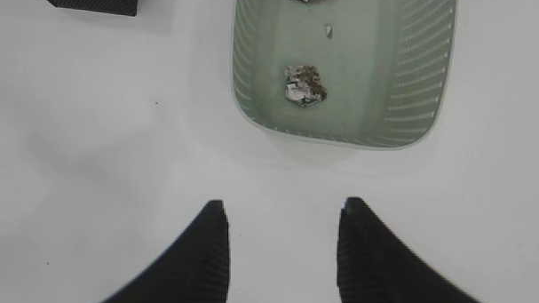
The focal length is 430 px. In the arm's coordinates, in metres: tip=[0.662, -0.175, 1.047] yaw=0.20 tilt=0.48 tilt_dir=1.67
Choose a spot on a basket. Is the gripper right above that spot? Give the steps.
Basket: pixel (384, 65)
Spot straight below the gripper: (260, 164)
Offset right in the image ≈ 0.114 m
Offset up in the image ≈ 0.089 m
Image right, in the arm's axes = (cos(yaw), sin(yaw)) = (cos(0.20), sin(0.20)) = (0.980, 0.199)
Image up, in the arm's axes = (-sin(yaw), cos(yaw)) = (-0.199, 0.980)
Move = offset right × image right + offset up × image up = 0.114 × (0.980, 0.199) + 0.089 × (-0.199, 0.980) = (0.094, 0.110) m
Goal = tip + move = (0.662, -0.175) + (0.094, 0.110) = (0.756, -0.065) m
Distance to move = √(0.094² + 0.110²) = 0.145 m
Lined up (within 0.02 m)? 0.145 ≥ 0.02, so no
